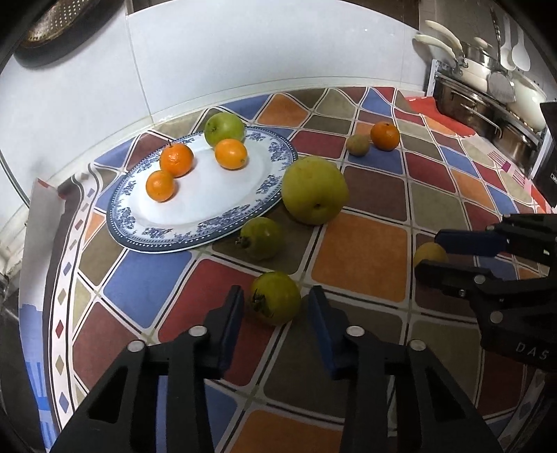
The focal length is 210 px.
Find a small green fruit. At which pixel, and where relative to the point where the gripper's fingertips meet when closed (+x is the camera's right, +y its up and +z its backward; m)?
(275, 298), offset (0.000, 0.004, 0.025)

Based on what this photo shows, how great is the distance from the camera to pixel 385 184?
19.3cm

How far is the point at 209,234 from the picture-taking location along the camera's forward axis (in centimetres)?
14.8

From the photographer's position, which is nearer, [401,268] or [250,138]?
[401,268]

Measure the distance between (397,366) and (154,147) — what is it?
0.351 meters

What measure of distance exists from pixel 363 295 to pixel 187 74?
0.355m

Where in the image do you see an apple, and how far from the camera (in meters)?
[224,128], 0.219 meters

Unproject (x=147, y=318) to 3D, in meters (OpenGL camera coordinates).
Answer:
(-0.090, -0.057, -0.122)

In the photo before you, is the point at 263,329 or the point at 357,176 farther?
the point at 357,176

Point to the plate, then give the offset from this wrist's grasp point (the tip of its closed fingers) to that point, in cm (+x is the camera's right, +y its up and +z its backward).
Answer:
(209,223), offset (-5.2, 4.5, -3.0)

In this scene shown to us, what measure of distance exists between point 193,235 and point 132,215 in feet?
0.291

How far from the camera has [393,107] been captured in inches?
14.25

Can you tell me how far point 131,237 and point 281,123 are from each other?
0.263 metres

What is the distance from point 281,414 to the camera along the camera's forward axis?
0.085 metres

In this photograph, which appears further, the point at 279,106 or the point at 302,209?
the point at 279,106

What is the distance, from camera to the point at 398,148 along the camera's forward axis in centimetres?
24.3

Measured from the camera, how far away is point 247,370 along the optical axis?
102 mm

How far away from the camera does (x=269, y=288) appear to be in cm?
10.7

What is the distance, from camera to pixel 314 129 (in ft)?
0.926

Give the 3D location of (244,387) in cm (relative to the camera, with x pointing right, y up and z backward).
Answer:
(-1.7, -8.2, -9.5)
